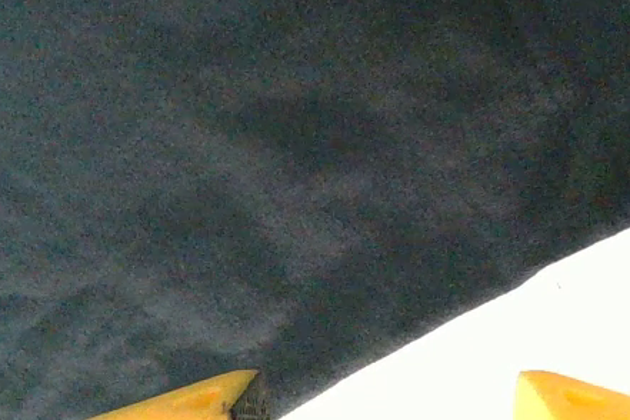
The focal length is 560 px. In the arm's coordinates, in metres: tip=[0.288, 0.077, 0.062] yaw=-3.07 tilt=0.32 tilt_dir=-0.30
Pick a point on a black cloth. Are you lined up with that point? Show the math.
Black cloth: pixel (280, 100)
Going straight down, the gripper lands at: (449, 261)
Gap right in the picture ≈ -0.042 m
Gap up in the picture ≈ 0.038 m
Picture right, in the arm's axes = (cos(yaw), sin(yaw)) = (cos(-3.07), sin(-3.07)) = (-0.997, -0.072)
Picture up, in the arm's axes = (-sin(yaw), cos(yaw)) = (0.072, -0.997)
Move = gap right × picture right + gap up × picture up = -0.042 × (-0.997, -0.072) + 0.038 × (0.072, -0.997) = (0.045, -0.035) m
Goal = tip + move = (0.288, 0.077) + (0.045, -0.035) = (0.333, 0.042) m
Distance to move = √(0.045² + (-0.035)²) = 0.057 m
Lined up (within 0.02 m)? 0.057 ≥ 0.02, so no
